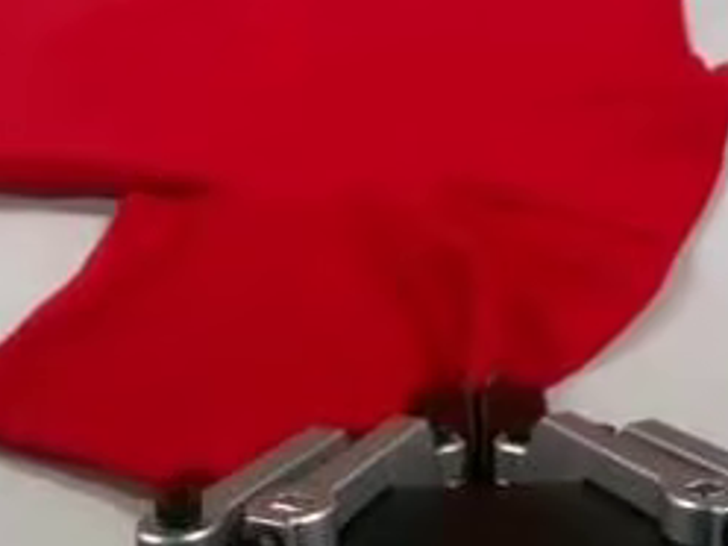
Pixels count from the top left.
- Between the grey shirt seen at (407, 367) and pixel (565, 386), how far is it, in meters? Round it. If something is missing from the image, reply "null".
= null
- Locate the shirt and estimate the distance from the camera (meters). If something is missing from the image, reply "null".
= (230, 54), 0.41 meters
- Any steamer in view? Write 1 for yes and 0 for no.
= 0
- Estimate the distance between the camera and pixel (306, 209). In meters, please. Round it.
= 0.31
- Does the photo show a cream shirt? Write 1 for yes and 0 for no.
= 0
- Camera distance of pixel (383, 66), in meters? Round it.
= 0.40
